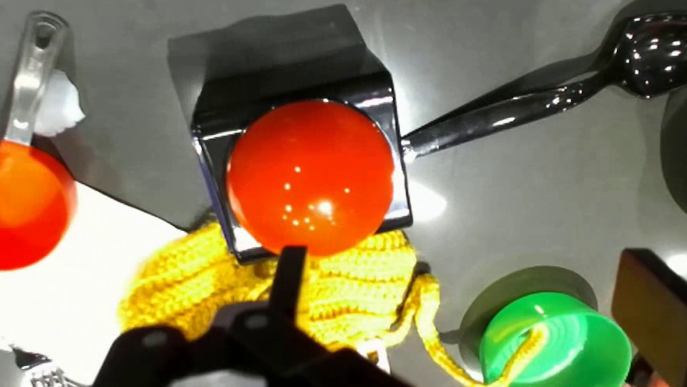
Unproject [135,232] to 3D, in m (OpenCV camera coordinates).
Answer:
(-0.145, 0.028, 0.403)

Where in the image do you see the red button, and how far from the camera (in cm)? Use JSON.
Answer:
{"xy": [312, 174], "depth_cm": 28.6}

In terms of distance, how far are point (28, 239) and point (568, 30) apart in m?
0.376

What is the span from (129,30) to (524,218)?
304 mm

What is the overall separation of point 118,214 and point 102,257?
0.037 metres

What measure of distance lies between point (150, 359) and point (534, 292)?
0.419 meters

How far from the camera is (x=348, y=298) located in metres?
0.417

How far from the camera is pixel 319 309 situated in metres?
0.411

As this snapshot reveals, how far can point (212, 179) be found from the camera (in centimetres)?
31.6

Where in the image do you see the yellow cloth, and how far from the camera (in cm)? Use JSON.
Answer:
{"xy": [360, 280], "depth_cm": 41.8}

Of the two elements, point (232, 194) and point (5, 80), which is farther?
point (5, 80)

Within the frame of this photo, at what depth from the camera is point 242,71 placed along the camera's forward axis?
36.7cm

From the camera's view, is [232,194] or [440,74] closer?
[232,194]

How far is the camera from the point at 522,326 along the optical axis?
43.9 centimetres

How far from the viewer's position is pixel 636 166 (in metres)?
0.428

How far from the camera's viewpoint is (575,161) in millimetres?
420

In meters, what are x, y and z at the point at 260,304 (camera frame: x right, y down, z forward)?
(-0.018, 0.024, 0.122)

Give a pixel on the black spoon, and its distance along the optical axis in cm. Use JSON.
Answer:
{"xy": [532, 108], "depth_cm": 38.2}

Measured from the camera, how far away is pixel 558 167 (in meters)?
0.421
